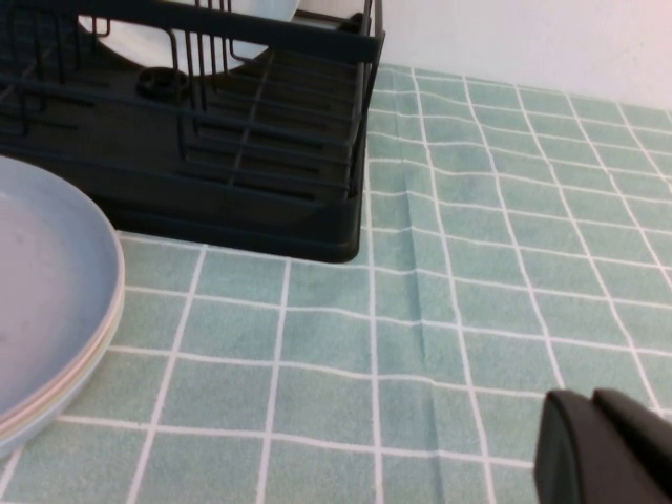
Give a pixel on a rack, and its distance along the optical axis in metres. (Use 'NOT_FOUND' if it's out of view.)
211,138, 0.426 m
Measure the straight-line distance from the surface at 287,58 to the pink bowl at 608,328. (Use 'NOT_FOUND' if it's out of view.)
NOT_FOUND
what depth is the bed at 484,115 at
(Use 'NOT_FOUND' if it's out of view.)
NOT_FOUND
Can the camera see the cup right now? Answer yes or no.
No
